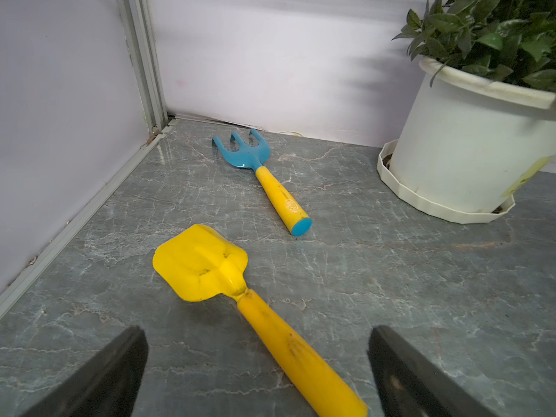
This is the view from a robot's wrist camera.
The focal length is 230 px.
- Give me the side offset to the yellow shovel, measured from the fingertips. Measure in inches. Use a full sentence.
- The left-right offset of the yellow shovel with respect to the end effector is 1.8 inches to the left.
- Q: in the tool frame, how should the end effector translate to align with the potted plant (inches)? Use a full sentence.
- The in-plane displacement between the gripper axis and the potted plant amounts to 8.5 inches to the right and 2.5 inches up.
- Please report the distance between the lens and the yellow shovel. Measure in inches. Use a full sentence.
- By my estimate, the yellow shovel is 7.9 inches from the camera.
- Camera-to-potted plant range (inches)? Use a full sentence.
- By my estimate, the potted plant is 8.1 inches from the camera.
